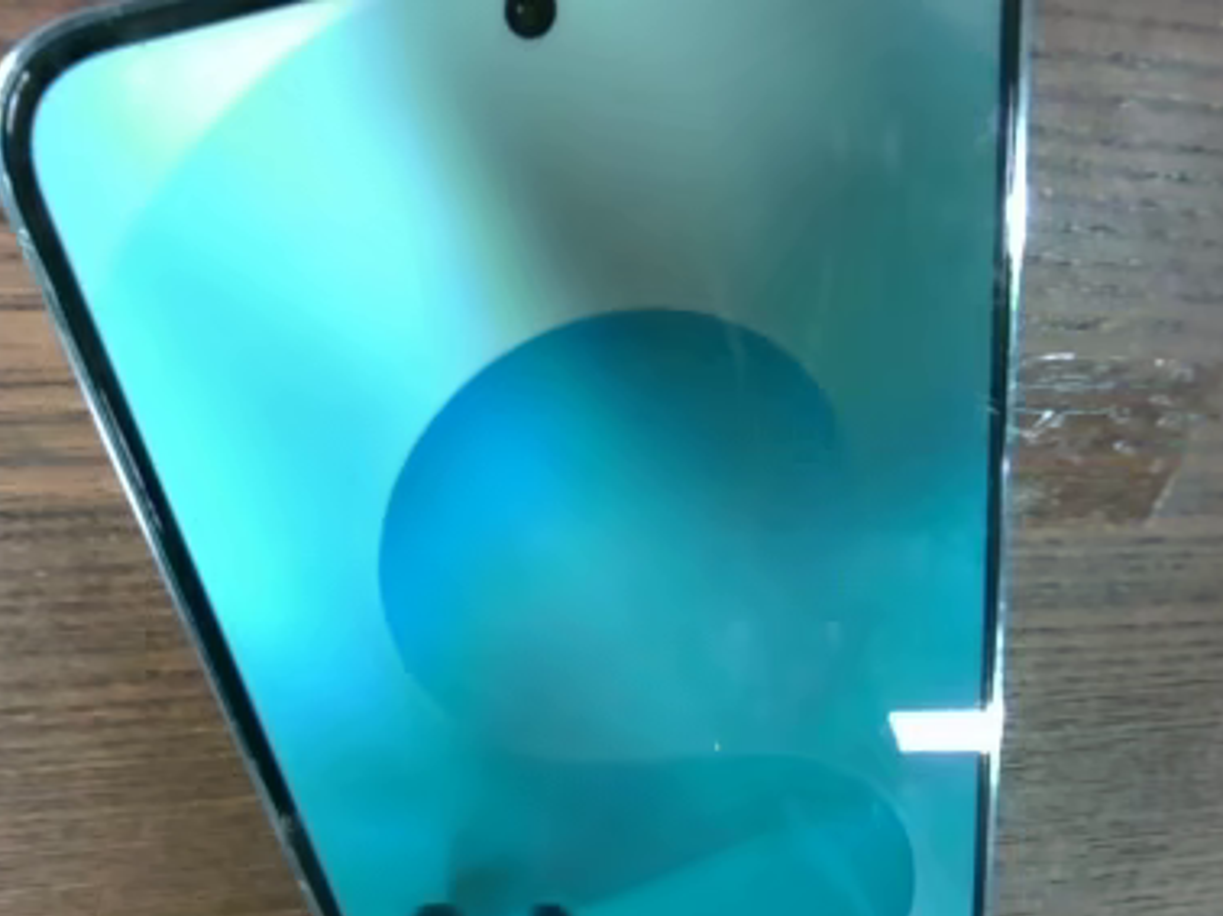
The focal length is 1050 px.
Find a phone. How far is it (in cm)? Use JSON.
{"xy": [525, 273], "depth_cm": 7.3}
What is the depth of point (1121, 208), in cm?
9.2
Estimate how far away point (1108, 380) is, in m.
0.10
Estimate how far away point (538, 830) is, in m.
0.10
